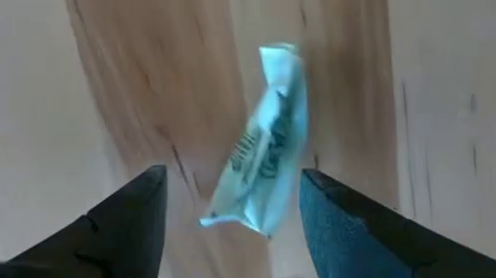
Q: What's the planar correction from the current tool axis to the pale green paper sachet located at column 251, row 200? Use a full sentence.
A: The gripper is lined up with the pale green paper sachet located at column 251, row 200 once it moves 0.4 cm to the right and 0.4 cm down.
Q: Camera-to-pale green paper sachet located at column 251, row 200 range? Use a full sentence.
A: From the lens, the pale green paper sachet located at column 251, row 200 is about 11.3 cm away.
